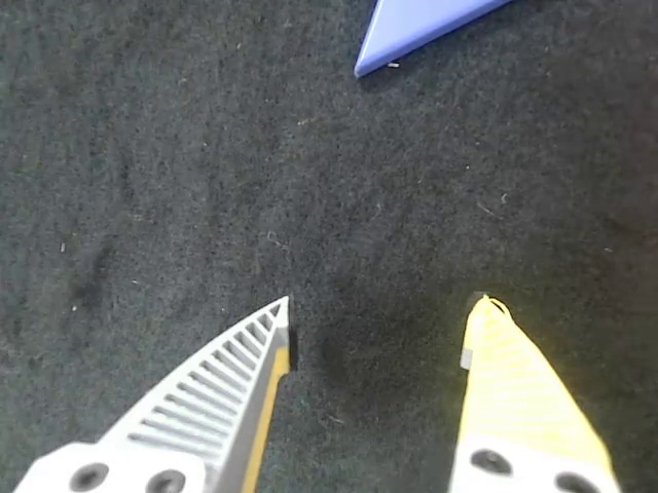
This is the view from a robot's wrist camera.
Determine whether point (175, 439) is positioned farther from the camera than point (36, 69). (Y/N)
N
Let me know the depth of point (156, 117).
14.8 cm
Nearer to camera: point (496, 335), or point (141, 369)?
Point (496, 335)
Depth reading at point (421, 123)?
14.0 cm
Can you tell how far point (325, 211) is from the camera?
14.2 cm
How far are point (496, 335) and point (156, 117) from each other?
11.9 cm
